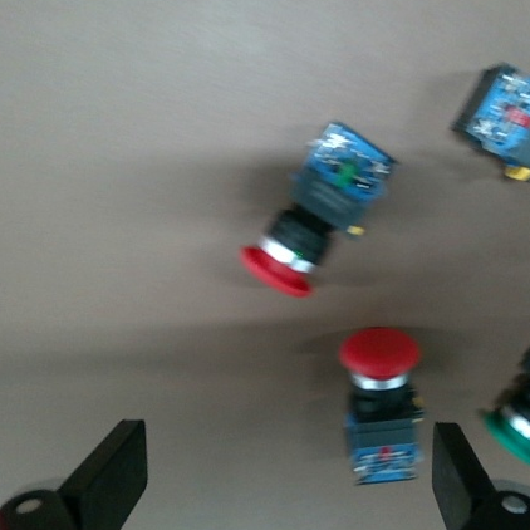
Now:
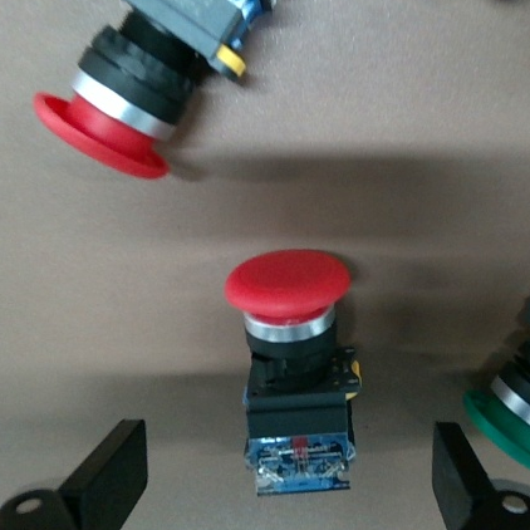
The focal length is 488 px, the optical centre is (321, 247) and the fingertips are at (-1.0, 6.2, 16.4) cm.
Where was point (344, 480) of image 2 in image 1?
[412, 473]
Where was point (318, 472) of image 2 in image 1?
[396, 469]
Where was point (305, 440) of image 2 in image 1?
[388, 448]
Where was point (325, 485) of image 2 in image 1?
[400, 477]
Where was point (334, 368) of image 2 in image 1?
[408, 403]
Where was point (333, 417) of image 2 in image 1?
[405, 434]
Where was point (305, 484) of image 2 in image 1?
[388, 476]
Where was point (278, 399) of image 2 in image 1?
[373, 423]
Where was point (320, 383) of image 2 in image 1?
[398, 413]
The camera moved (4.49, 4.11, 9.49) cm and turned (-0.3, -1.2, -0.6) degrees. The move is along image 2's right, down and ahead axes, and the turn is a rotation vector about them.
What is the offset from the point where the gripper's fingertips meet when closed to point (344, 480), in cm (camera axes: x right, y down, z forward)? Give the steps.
Same point in image 1: (412, 473)
Lens distortion: small
Corrected for the turn = (412, 473) rotated by (0.3, 1.2, 0.6) degrees = (420, 472)
Parallax in x = 420 - 344 = 76 px
Pixels from centre = 420 - 321 = 99 px
Depth = (focal length * move right - pixels from centre * move ahead) / parallax = (488 * 4.49 - 99 * 9.49) / 76 = (2191.12 - 939.51) / 76 = 1251.61 / 76 = 16.5 cm
Right of the camera = (x - centre x) * depth / focal length = (344 - 321) * 16.5 / 488 = 0.8 cm
Down from the camera = (y - centre y) * depth / focal length = (480 - 247) * 16.5 / 488 = 7.9 cm
Offset = (right, down, depth) - fingertips = (0.8, 7.9, 16.5) - (-1.0, 6.2, 16.4) = (1.8, 1.7, 0.1) cm
If I closed now, would that point be between the fingertips? maybe
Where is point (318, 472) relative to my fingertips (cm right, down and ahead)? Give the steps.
Same point in image 1: (396, 469)
Lens distortion: small
Corrected for the turn = (396, 469) rotated by (0.3, 1.2, 0.6) degrees = (404, 467)
Parallax in x = 404 - 318 = 86 px
Pixels from centre = 404 - 321 = 83 px
Depth = (focal length * move right - pixels from centre * move ahead) / parallax = (488 * 4.49 - 83 * 9.49) / 86 = (2191.12 - 787.67) / 86 = 1403.45 / 86 = 16.3 cm
Right of the camera = (x - centre x) * depth / focal length = (318 - 321) * 16.3 / 488 = -0.1 cm
Down from the camera = (y - centre y) * depth / focal length = (472 - 247) * 16.3 / 488 = 7.5 cm
Offset = (right, down, depth) - fingertips = (-0.1, 7.5, 16.3) - (-1.0, 6.2, 16.4) = (0.9, 1.3, -0.1) cm
If I closed now, would that point be between the fingertips? maybe
